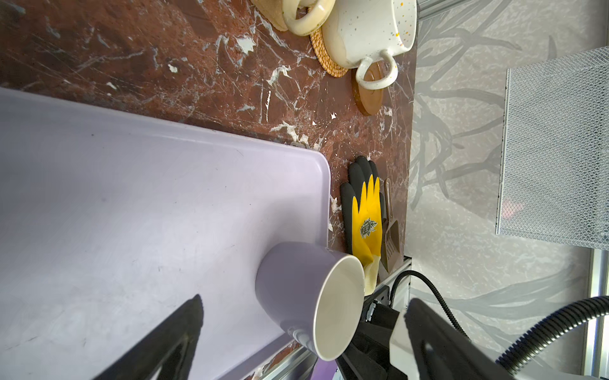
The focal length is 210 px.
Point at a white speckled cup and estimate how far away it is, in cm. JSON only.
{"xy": [369, 29], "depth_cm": 24.2}
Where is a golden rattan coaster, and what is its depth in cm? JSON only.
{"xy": [335, 70], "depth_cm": 31.3}
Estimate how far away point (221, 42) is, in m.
0.191
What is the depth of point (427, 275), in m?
0.668
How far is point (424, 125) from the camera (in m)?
0.674
